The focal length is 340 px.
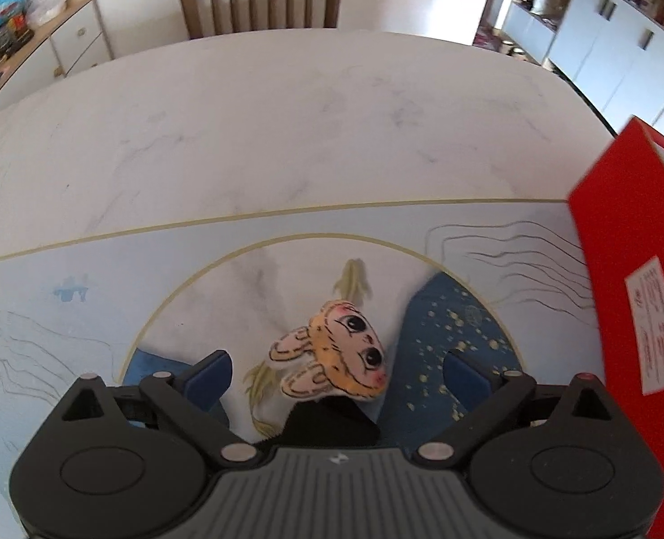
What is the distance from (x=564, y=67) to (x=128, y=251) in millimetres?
2664

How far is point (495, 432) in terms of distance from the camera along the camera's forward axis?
0.066 meters

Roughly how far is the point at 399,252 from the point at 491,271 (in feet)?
0.214

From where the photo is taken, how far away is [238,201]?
224 millimetres

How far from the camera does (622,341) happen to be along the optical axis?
0.162 meters

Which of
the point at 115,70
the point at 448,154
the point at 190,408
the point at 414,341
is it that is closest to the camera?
the point at 190,408

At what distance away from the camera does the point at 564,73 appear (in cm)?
163.9

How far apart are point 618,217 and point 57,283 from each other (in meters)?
0.413

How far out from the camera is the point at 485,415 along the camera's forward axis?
7.0 centimetres

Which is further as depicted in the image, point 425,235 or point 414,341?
point 425,235

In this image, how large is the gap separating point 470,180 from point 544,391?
0.666 ft

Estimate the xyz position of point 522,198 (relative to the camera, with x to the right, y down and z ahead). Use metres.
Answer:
(0.157, -0.059, 0.242)

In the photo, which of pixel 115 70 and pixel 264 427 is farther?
pixel 115 70

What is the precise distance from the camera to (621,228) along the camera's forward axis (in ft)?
0.567

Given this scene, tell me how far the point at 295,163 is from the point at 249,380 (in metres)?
0.158

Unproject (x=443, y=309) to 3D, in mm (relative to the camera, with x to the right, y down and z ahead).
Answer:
(67, 24, 195)

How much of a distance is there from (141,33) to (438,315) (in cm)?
120.3

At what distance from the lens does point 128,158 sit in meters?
0.241

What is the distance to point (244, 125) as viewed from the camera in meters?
0.260

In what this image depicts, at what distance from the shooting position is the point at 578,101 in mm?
351

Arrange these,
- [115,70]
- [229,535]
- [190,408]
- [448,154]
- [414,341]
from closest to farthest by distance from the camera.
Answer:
[229,535] → [190,408] → [414,341] → [448,154] → [115,70]

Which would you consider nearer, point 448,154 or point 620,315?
point 620,315

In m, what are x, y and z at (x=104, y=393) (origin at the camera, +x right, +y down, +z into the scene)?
(-0.065, 0.035, 0.074)
